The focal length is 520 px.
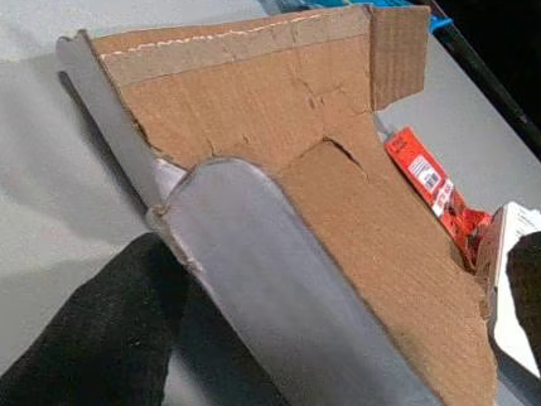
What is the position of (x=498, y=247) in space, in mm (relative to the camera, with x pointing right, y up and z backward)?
(110, -22, -239)

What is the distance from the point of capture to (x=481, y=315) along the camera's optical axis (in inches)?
7.41

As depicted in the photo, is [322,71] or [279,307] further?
[322,71]

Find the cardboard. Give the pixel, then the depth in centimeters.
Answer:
(315, 162), 19.2 centimeters

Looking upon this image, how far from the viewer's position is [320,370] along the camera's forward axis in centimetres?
7.4

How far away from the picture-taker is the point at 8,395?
0.062 meters

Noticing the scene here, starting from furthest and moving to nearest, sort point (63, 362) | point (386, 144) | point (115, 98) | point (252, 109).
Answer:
point (386, 144)
point (252, 109)
point (115, 98)
point (63, 362)

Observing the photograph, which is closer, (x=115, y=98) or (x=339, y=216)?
(x=115, y=98)

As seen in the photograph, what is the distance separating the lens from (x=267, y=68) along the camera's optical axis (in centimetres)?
16.9

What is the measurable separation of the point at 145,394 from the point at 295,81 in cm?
13.2

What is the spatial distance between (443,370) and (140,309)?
4.34 inches

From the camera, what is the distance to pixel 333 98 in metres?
0.211

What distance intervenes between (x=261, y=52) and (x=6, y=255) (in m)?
0.103

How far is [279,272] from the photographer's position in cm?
7.3

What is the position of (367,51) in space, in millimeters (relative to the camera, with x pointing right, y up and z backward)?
(44, 68, -231)

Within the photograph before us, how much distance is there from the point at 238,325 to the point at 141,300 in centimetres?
1.5

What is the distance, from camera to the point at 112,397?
0.068 m

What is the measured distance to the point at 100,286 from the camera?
0.080m
